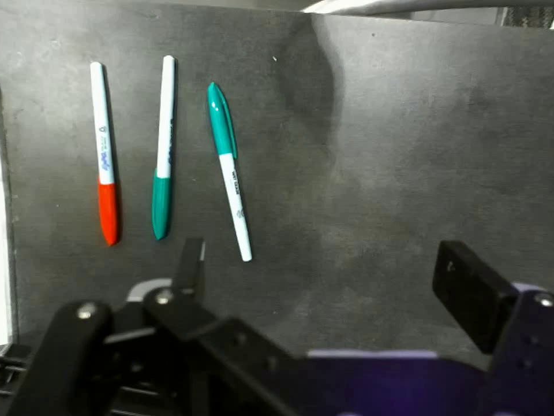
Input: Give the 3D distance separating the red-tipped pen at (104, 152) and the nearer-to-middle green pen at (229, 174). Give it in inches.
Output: Approx. 3.9 inches.
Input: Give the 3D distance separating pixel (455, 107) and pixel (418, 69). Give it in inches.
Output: Approx. 1.6 inches.
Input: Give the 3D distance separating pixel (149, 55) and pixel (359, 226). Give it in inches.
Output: Approx. 8.4 inches.
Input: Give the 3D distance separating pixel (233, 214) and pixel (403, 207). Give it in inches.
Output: Approx. 5.5 inches.
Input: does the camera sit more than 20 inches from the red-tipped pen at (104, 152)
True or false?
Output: False.
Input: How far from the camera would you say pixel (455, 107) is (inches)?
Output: Approx. 13.3 inches.
